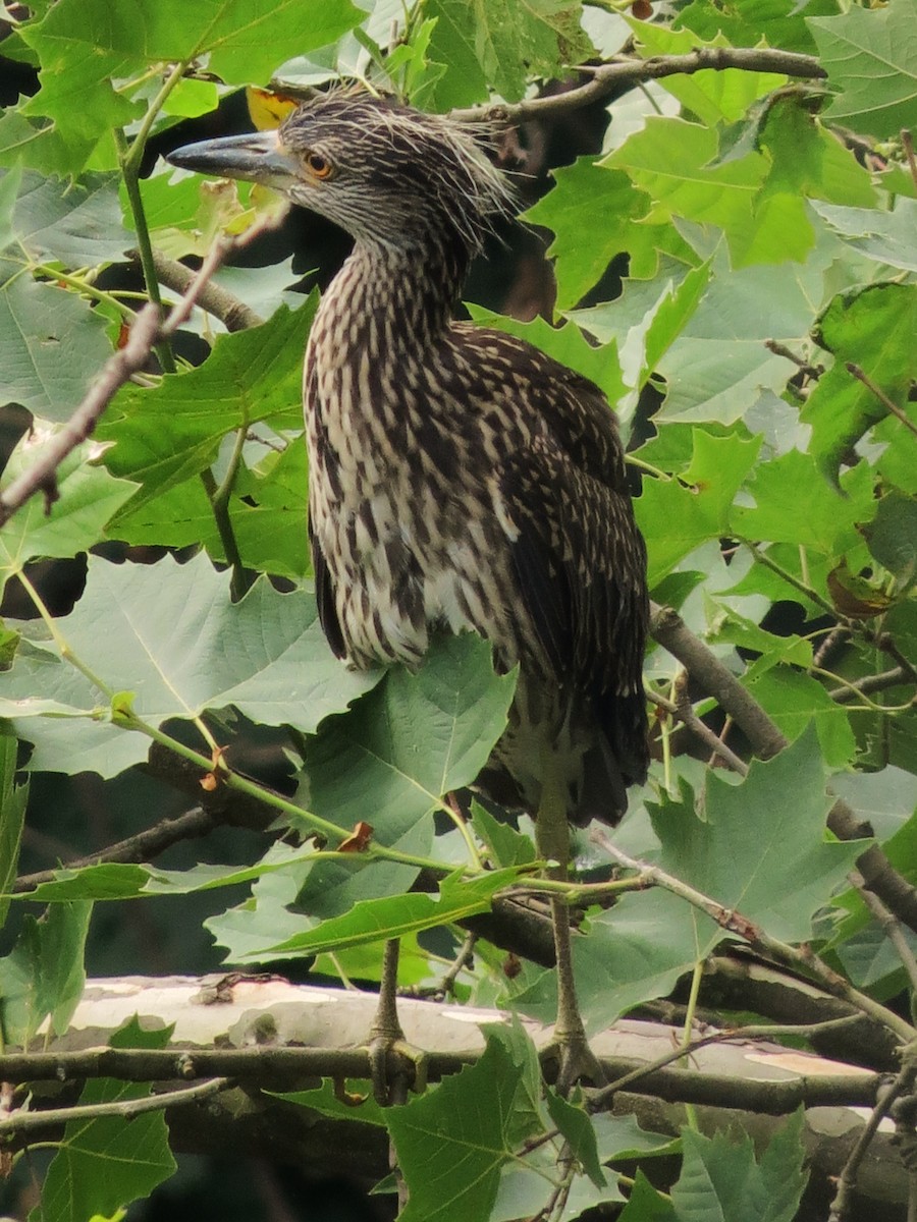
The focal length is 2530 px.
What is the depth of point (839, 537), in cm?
112.3
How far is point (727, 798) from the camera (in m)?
0.941
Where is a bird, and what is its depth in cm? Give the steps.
Position in the image: (463, 469)
Opposite edges: (337, 88), (594, 1077)
Size in the image = sqrt((594 - 337)^2 + (1077 - 88)^2) = 1022 px
True size ≈ 49.0 cm
Depth = focal length * true size / size in the image = 2530 * 49.0 / 1022 = 121.3 cm
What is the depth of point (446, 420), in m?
1.183
